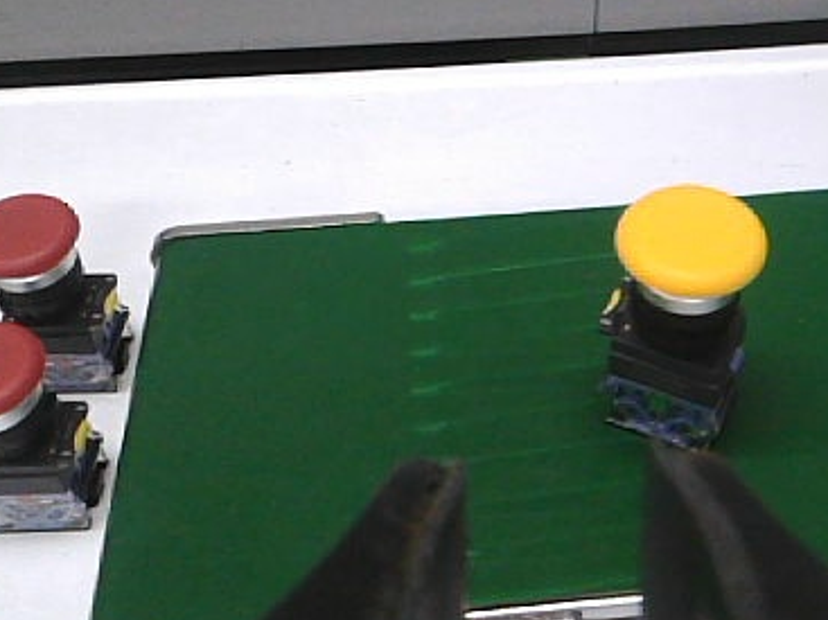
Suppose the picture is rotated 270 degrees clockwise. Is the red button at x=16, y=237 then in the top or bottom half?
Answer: Bottom
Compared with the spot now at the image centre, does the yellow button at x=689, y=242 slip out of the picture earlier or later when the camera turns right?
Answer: Later
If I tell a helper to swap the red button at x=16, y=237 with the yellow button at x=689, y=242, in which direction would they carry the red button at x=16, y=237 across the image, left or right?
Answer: Right
